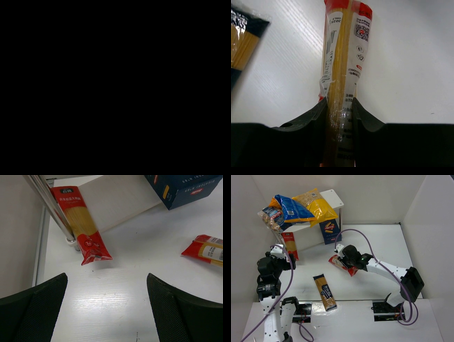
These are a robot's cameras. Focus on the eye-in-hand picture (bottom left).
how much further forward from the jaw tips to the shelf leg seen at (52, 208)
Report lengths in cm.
16.7 cm
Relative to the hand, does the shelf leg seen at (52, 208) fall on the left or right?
left
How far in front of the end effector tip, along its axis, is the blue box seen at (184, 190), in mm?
280 mm
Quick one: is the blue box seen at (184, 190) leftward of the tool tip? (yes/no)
no
